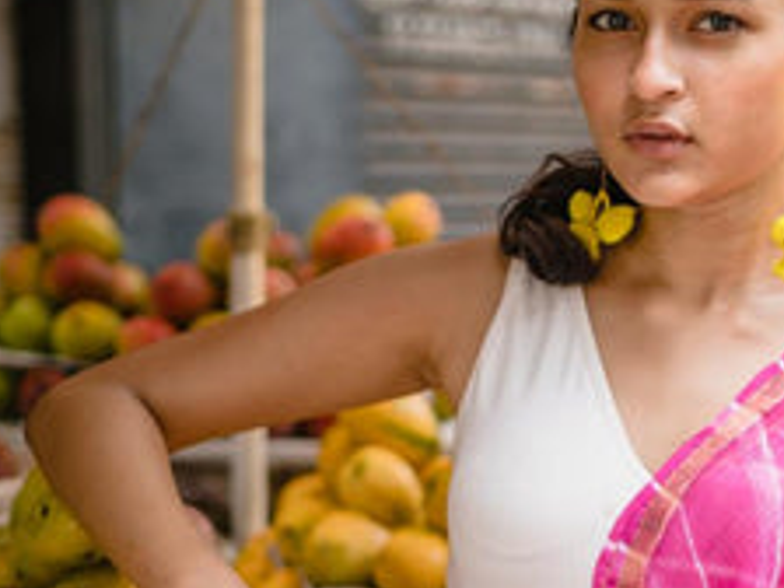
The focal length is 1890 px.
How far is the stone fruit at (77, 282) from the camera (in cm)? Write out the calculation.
Edges: (41, 279), (114, 279)
True size ≈ 15.5 cm
Size in pixels = 114 - 41 = 73 px
Distance = focal length × true size / size in pixels = 1890 × 15.5 / 73 = 401.3 cm
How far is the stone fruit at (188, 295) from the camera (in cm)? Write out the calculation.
Edges: (161, 268), (200, 320)
True size ≈ 13.6 cm
Size in pixels = √((200 - 161)² + (320 - 268)²) = 65 px
Distance = focal length × true size / size in pixels = 1890 × 13.6 / 65 = 395.4 cm
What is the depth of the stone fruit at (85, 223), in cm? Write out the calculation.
Edges: (34, 233), (121, 233)
True size ≈ 19.1 cm
Size in pixels = 121 - 34 = 87 px
Distance = focal length × true size / size in pixels = 1890 × 19.1 / 87 = 414.9 cm
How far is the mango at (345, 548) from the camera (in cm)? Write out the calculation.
Edges: (303, 544), (386, 544)
True size ≈ 13.0 cm
Size in pixels = 386 - 303 = 83 px
Distance = focal length × true size / size in pixels = 1890 × 13.0 / 83 = 296.0 cm
